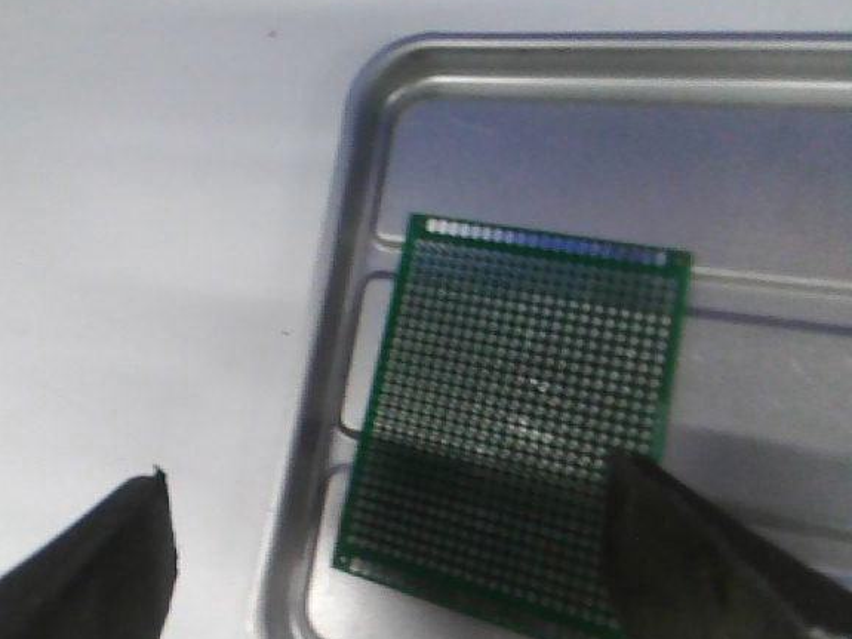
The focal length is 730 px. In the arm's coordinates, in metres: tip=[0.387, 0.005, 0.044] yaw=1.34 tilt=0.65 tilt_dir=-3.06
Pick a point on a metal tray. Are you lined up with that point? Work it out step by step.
Metal tray: pixel (706, 146)
Where the gripper would land if lowered vertically: (434, 519)
Offset right in the picture ≈ 0.062 m
Offset up in the picture ≈ 0.074 m
Picture right, in the arm's axes = (cos(yaw), sin(yaw)) = (cos(1.34), sin(1.34)) = (0.229, 0.973)
Picture up, in the arm's axes = (-sin(yaw), cos(yaw)) = (-0.973, 0.229)
Move = offset right · picture right + offset up · picture up = 0.062 · (0.229, 0.973) + 0.074 · (-0.973, 0.229) = (-0.058, 0.077) m
Target = tip + move = (0.387, 0.005) + (-0.058, 0.077) = (0.329, 0.082) m
Distance to move = √((-0.058)² + 0.077²) = 0.096 m
Lined up (within 0.02 m)? 0.096 ≥ 0.02, so no
